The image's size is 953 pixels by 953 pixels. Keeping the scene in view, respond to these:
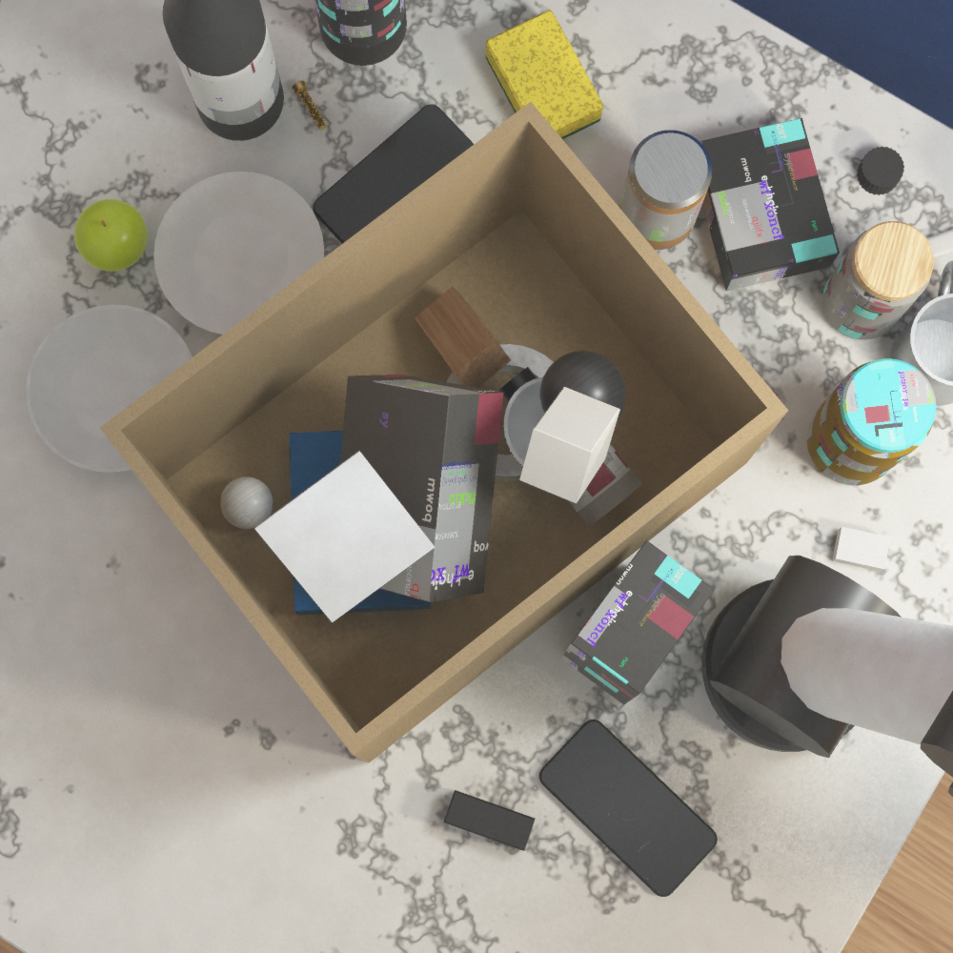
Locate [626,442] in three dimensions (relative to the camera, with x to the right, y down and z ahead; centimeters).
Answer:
(12.6, -2.8, 163.5)

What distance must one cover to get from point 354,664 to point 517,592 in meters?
0.147

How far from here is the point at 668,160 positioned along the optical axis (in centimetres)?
155.3

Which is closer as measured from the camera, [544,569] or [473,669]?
[473,669]

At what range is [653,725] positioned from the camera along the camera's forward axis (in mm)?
1599

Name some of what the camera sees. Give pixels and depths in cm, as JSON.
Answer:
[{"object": "box", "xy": [569, 444], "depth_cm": 141.0}, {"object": "phone", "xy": [391, 172], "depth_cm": 166.9}]

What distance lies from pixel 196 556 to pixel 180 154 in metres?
0.348

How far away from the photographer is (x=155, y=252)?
1.647 m

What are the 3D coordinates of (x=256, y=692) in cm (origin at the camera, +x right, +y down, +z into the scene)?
(-18.0, 17.7, 160.2)

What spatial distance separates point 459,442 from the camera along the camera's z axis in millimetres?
1468

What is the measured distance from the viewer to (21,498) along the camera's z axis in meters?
1.629

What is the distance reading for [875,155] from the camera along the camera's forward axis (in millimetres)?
1659

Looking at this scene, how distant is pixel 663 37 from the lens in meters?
1.699

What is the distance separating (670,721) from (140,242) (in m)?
0.592

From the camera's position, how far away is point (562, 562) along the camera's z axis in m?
1.618

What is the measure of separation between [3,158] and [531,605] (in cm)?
64.3

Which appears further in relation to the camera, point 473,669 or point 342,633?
point 342,633
